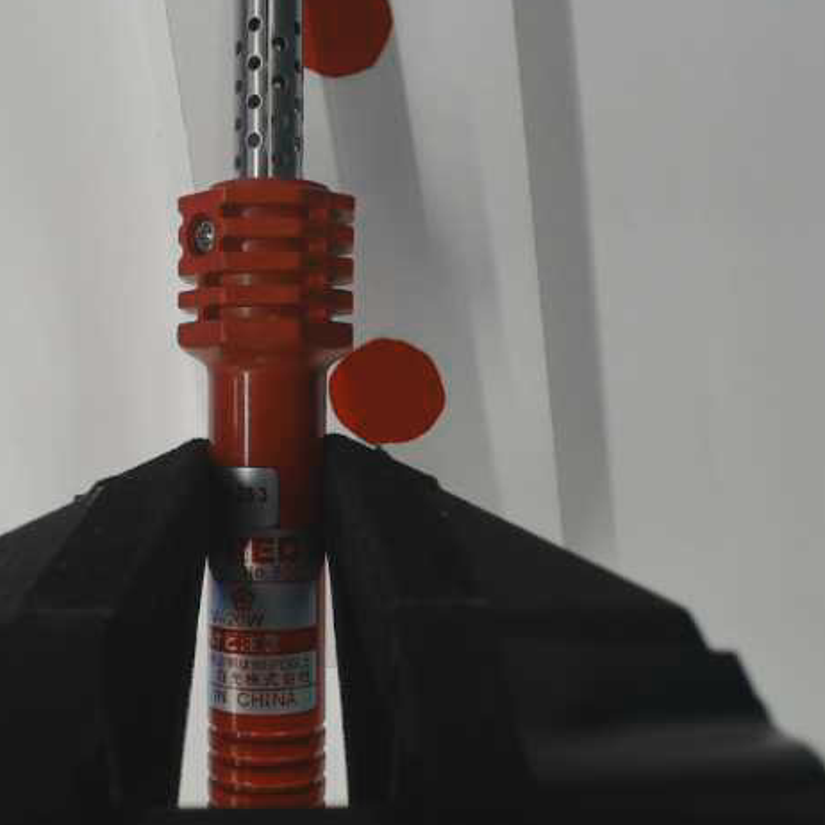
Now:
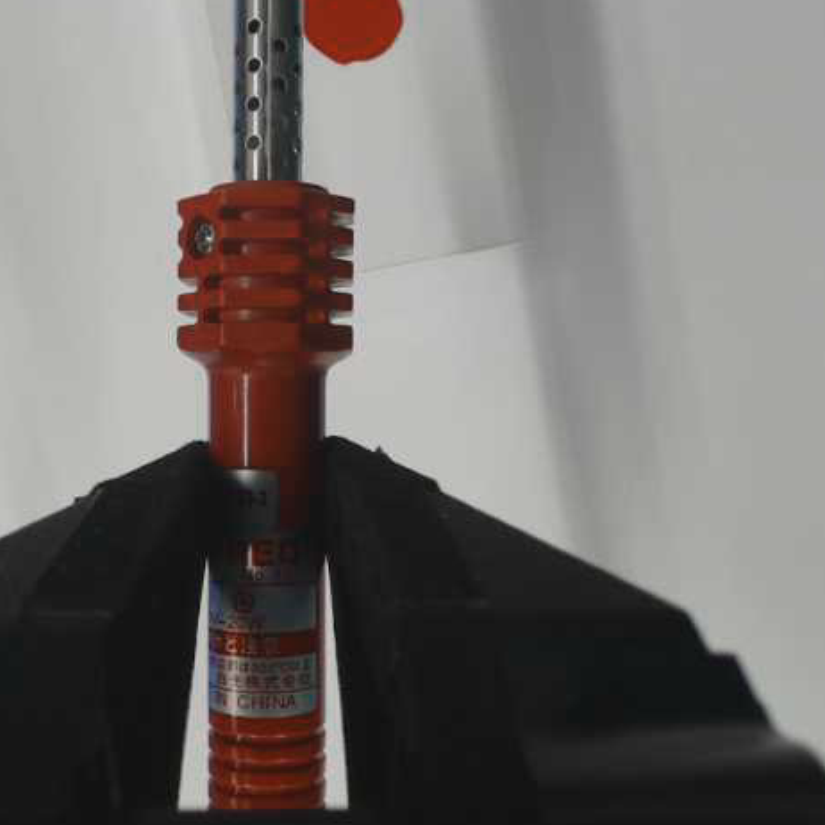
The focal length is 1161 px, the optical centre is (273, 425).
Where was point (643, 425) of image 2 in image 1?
hidden
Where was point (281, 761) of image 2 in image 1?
moved
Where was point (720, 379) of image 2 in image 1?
hidden
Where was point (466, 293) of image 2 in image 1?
hidden
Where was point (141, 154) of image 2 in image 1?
hidden
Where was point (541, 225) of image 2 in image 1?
hidden
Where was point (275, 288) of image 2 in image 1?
moved
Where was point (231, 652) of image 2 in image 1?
moved
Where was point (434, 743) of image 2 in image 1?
on the gripper
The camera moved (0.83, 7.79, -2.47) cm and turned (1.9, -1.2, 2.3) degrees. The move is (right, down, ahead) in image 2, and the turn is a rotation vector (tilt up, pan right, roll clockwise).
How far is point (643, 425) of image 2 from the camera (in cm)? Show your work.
In image 1: hidden, so can't triangulate
Depth ≈ 25.3 cm
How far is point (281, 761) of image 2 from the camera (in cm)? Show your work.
In image 1: it moved, so can't triangulate
Depth ≈ 15.4 cm
